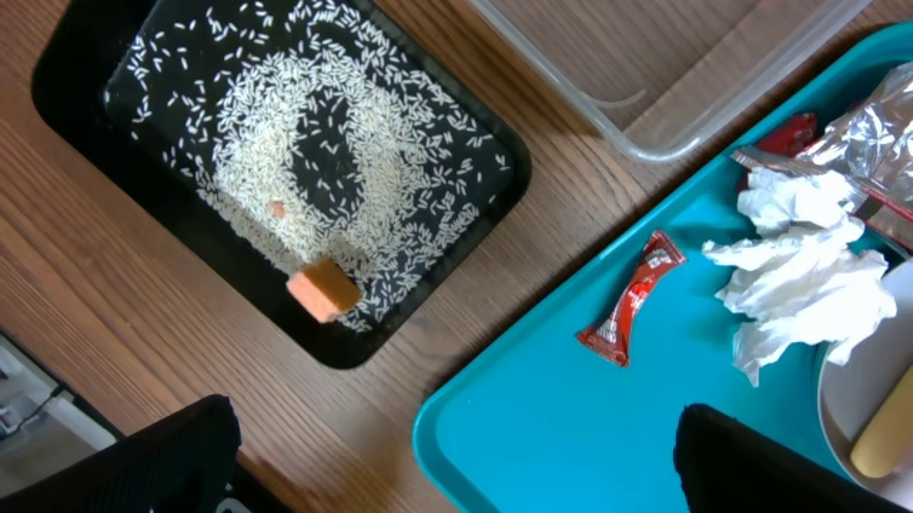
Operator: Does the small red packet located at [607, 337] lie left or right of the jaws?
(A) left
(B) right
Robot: B
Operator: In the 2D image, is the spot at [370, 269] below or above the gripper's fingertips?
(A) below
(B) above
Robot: B
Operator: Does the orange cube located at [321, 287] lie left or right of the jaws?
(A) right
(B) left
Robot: B
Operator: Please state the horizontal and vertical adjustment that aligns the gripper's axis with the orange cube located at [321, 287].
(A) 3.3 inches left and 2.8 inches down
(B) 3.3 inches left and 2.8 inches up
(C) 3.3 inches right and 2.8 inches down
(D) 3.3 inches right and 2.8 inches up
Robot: A
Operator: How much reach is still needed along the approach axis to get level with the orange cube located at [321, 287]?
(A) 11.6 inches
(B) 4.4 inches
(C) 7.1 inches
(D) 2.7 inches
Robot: C
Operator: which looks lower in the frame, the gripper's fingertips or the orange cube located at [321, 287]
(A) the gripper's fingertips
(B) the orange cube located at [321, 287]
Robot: A
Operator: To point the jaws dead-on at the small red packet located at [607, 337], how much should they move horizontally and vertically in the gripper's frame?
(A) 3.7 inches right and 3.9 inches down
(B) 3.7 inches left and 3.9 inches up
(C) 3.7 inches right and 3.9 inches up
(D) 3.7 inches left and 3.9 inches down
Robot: A
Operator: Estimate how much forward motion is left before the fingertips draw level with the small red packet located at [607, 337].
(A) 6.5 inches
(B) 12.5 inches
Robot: A
